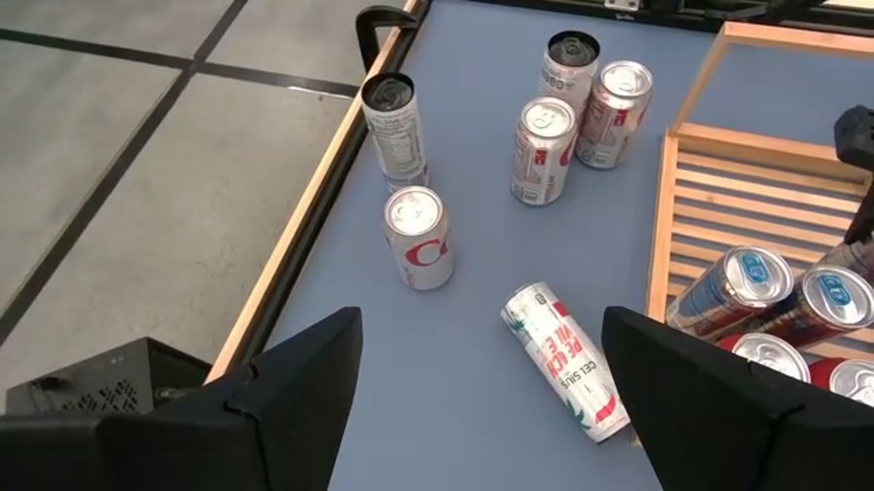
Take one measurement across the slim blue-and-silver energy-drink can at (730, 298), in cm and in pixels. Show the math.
Actual span ~ 5.0 cm
Edges: (710, 266), (743, 320)
Span in pixels = sqrt((743 - 710)**2 + (320 - 266)**2) = 63 px
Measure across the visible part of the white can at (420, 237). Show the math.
Actual span ~ 5.9 cm
Edges: (388, 242), (449, 234)
Span in pixels = sqrt((449 - 388)**2 + (242 - 234)**2) = 62 px
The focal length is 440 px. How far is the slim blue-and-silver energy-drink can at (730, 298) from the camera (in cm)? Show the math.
Depth = focal length * actual span / span in pixels = 440 * 5.0 / 63 = 34.9 cm
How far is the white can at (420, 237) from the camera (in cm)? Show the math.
Depth = focal length * actual span / span in pixels = 440 * 5.9 / 62 = 41.9 cm
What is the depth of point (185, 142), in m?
1.728
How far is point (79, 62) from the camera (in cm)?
198.4
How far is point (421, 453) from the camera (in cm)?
42.9
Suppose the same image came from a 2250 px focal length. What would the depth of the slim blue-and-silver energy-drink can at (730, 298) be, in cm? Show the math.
Depth = focal length * actual span / span in pixels = 2250 * 5.0 / 63 = 178.6 cm
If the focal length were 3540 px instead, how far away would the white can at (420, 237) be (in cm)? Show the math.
Depth = focal length * actual span / span in pixels = 3540 * 5.9 / 62 = 336.9 cm
